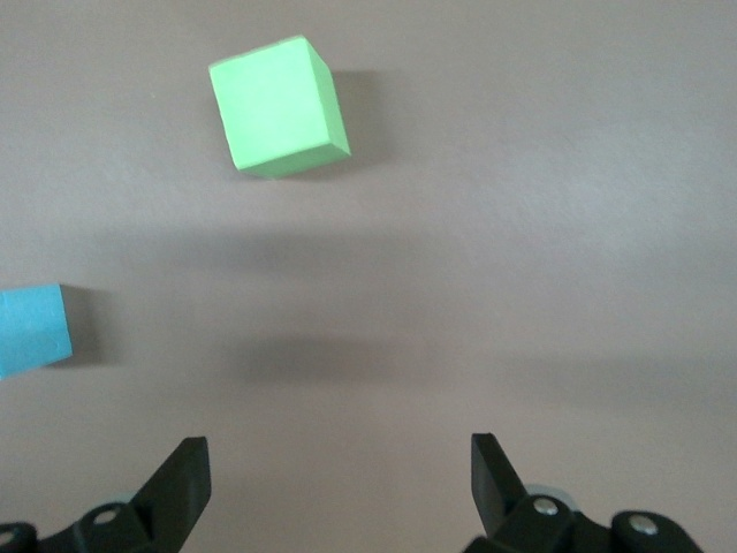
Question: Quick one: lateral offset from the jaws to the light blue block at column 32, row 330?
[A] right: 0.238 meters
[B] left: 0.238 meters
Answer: B

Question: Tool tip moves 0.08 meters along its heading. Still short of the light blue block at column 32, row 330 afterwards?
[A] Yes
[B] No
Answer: A

